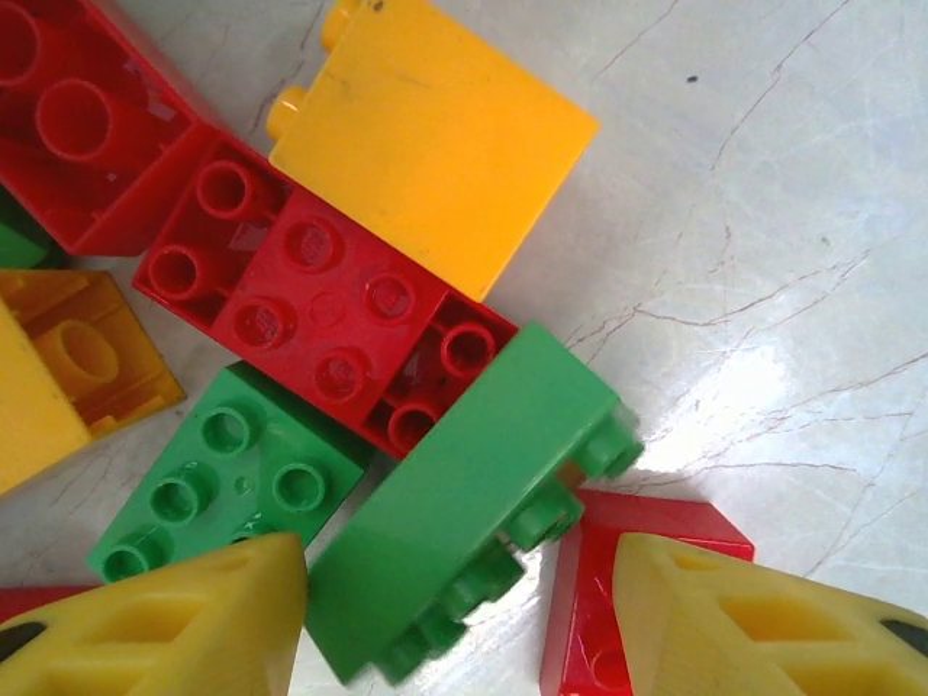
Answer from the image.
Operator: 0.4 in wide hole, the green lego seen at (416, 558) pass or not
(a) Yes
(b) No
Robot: (b) No
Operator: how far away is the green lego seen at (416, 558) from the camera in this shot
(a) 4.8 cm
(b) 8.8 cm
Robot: (b) 8.8 cm
